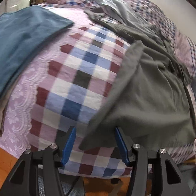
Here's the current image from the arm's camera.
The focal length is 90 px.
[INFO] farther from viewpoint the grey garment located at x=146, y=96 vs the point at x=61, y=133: the grey garment located at x=146, y=96
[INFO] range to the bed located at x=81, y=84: 0.134 m
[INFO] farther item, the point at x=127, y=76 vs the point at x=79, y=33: the point at x=79, y=33
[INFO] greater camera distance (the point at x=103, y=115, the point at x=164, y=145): the point at x=164, y=145
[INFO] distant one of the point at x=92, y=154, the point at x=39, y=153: the point at x=92, y=154
